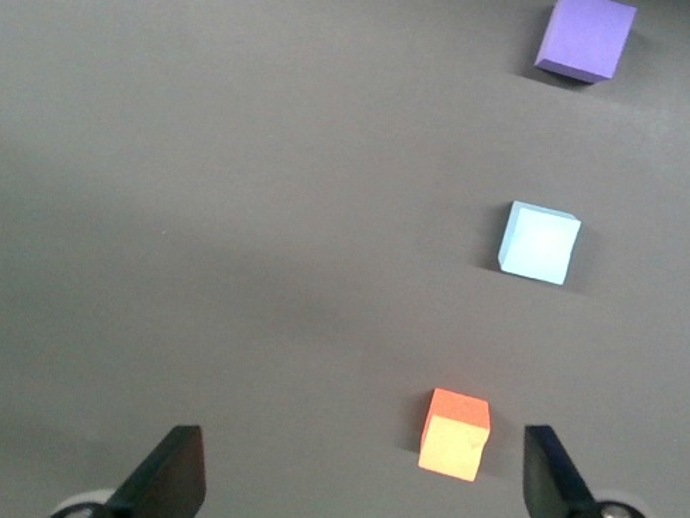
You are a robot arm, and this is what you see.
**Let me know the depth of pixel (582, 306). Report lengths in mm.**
I'd say 551mm.

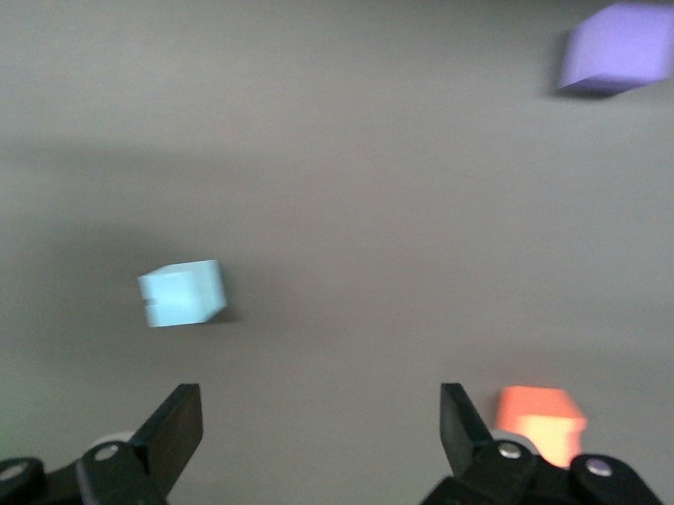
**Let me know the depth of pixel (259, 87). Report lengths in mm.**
I'd say 453mm.

